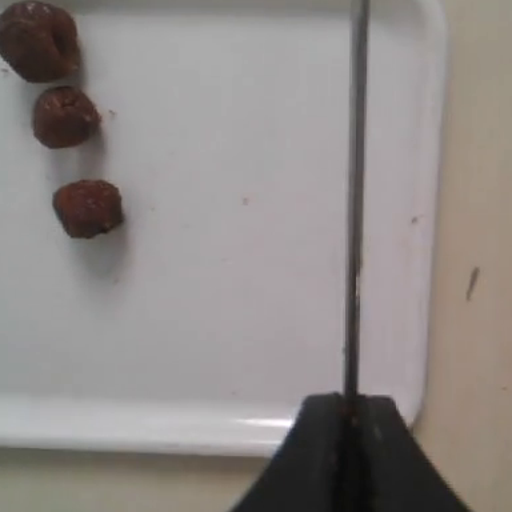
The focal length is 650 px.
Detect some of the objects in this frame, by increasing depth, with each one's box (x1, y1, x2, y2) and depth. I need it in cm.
1. dried reddish-brown berry: [32, 85, 100, 148]; 24.6 cm
2. dried reddish-brown berry: [53, 180, 124, 239]; 24.7 cm

